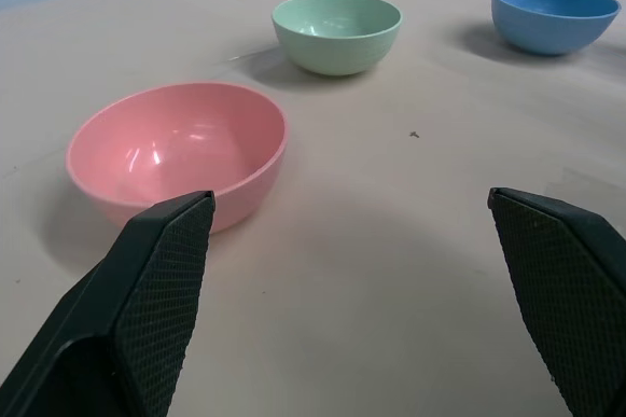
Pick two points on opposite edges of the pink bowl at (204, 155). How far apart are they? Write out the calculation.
True size ≈ 12.2 cm
Endpoints: (69, 147), (280, 161)
Apparent size = √((280 − 69)² + (161 − 147)²) = 211 px
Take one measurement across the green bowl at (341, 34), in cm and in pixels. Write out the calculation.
True size ≈ 10.8 cm
Endpoints: (277, 34), (395, 34)
Apparent size = 395 − 277 = 118 px
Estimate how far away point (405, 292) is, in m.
0.221
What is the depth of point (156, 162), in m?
0.291
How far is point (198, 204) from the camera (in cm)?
9.1
